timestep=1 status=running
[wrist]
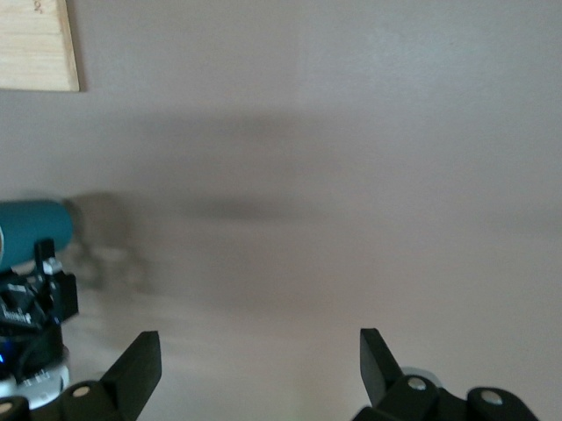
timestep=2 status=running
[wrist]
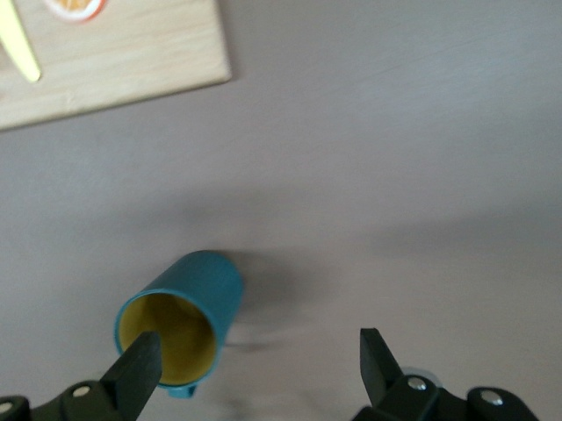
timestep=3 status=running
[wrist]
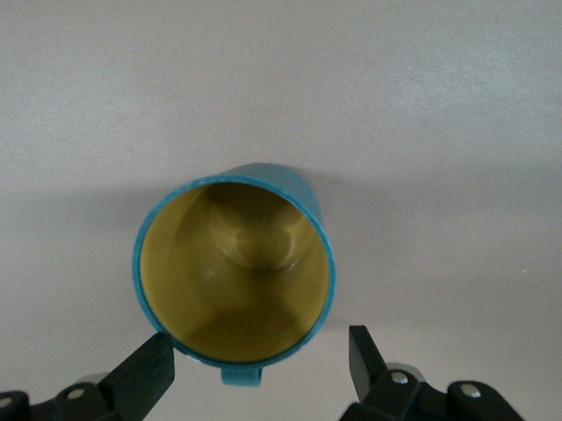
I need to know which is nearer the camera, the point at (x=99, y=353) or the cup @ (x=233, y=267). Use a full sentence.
For the point at (x=99, y=353) versus the cup @ (x=233, y=267), closer to the camera is the cup @ (x=233, y=267).
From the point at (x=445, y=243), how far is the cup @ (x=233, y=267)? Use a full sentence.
The straight-line distance between the point at (x=445, y=243) and the cup @ (x=233, y=267) is 0.136 metres.
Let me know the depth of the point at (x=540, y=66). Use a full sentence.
The z-distance from the camera to the point at (x=540, y=66) is 0.195 metres.
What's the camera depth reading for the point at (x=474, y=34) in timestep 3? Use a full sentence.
The distance between the lens and the point at (x=474, y=34) in timestep 3 is 0.194 metres.
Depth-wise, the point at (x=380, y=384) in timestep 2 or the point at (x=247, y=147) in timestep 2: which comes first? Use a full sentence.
Weighing the point at (x=380, y=384) in timestep 2 against the point at (x=247, y=147) in timestep 2 for camera distance, the nearer is the point at (x=380, y=384) in timestep 2.
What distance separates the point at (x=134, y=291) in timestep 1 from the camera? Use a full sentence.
The camera is separated from the point at (x=134, y=291) in timestep 1 by 0.522 metres.
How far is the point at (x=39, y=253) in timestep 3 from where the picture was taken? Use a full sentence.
The point at (x=39, y=253) in timestep 3 has a depth from the camera of 0.237 metres.
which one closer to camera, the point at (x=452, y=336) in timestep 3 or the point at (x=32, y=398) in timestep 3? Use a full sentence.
In the comparison between the point at (x=452, y=336) in timestep 3 and the point at (x=32, y=398) in timestep 3, the closer to the camera is the point at (x=32, y=398) in timestep 3.
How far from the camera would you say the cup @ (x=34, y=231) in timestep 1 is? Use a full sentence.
The z-distance from the camera to the cup @ (x=34, y=231) in timestep 1 is 0.412 metres.
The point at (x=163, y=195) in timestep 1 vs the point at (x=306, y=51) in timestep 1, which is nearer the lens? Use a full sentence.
Comparing how far the point at (x=163, y=195) in timestep 1 and the point at (x=306, y=51) in timestep 1 are from the camera, the nearer is the point at (x=306, y=51) in timestep 1.
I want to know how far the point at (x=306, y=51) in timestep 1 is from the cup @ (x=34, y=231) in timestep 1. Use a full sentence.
Between the point at (x=306, y=51) in timestep 1 and the cup @ (x=34, y=231) in timestep 1, the distance is 0.388 metres.
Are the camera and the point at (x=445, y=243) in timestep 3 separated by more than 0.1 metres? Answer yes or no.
yes
